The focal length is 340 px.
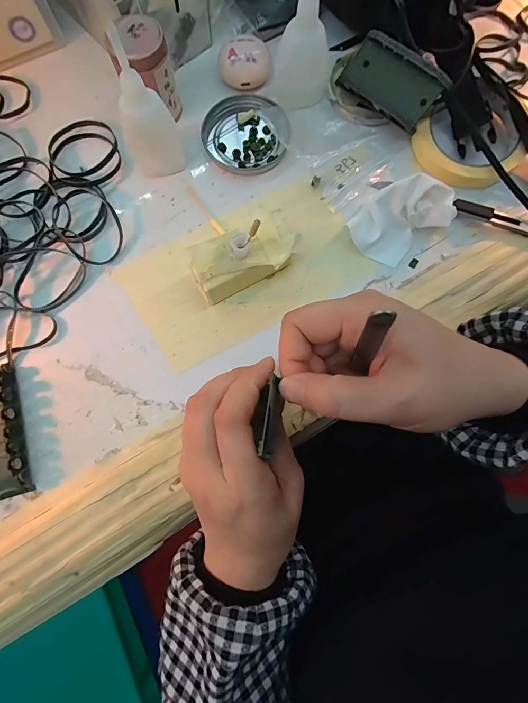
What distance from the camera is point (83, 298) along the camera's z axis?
28.5cm

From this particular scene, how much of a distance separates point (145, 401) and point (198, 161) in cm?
21.9

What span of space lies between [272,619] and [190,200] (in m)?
0.32

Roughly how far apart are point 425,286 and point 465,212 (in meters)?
0.08

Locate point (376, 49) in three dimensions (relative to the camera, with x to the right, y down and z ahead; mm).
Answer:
(98, -264, 295)

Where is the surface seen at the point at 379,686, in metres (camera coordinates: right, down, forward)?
(0.085, 0.246, 0.248)

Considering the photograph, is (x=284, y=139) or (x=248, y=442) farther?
(x=284, y=139)

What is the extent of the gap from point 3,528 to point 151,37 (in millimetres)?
386

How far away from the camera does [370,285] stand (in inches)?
11.27

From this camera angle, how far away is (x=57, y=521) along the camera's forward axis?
9.53 inches

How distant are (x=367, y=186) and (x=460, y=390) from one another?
221mm

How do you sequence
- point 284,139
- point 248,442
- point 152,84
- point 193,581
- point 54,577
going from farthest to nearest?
1. point 284,139
2. point 152,84
3. point 54,577
4. point 193,581
5. point 248,442

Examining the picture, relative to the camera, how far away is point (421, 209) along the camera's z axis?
0.28m

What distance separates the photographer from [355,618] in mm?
272

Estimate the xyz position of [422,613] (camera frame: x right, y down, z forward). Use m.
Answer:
(0.125, 0.206, 0.266)

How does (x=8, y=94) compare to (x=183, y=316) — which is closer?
(x=183, y=316)

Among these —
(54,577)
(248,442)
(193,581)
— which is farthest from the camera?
(54,577)

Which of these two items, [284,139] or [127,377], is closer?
[127,377]

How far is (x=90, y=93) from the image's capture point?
0.32 m

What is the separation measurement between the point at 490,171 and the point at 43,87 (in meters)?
0.42

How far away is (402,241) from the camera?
29.0 cm

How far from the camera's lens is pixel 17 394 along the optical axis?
269 mm

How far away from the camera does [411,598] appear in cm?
27.2
